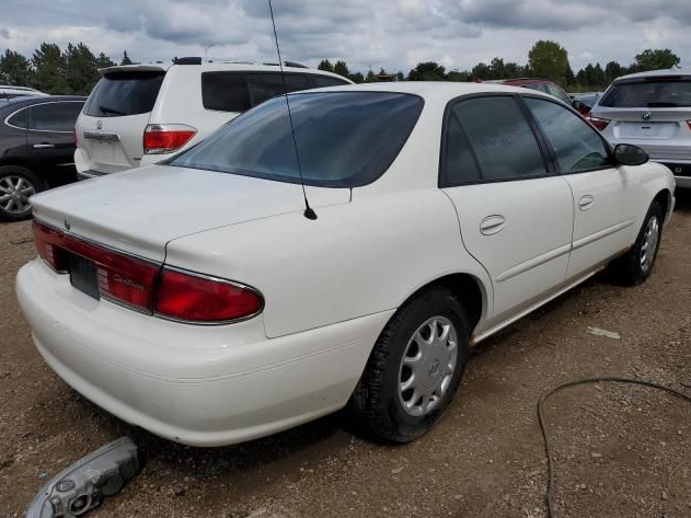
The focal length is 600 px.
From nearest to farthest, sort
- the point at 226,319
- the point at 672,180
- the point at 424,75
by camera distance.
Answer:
the point at 226,319
the point at 672,180
the point at 424,75

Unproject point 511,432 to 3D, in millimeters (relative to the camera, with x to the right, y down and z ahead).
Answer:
(752, 782, 2720)

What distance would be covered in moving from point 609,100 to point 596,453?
6049mm

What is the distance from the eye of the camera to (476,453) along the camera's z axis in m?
2.56

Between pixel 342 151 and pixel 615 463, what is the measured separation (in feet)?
5.67

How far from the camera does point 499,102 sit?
3191mm

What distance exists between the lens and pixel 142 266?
2.00 m

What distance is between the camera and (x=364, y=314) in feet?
7.19

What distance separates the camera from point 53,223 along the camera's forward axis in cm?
244

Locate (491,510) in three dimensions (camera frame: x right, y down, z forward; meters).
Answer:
(0.54, 0.93, 2.23)

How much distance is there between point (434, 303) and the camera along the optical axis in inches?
98.2

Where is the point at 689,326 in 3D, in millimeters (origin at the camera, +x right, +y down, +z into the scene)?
(2222, 439, 3891)

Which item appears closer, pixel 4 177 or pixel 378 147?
pixel 378 147

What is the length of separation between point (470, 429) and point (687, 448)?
2.99 ft

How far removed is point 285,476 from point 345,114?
5.32ft

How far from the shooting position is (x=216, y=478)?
2403 mm

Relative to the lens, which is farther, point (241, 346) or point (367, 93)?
point (367, 93)

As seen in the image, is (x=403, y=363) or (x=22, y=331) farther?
(x=22, y=331)

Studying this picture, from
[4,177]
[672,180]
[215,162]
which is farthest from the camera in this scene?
[4,177]

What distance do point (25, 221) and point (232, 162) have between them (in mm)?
5703

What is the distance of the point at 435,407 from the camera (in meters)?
2.69

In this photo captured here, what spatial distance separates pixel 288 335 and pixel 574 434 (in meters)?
1.50

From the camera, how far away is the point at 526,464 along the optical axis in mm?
2484
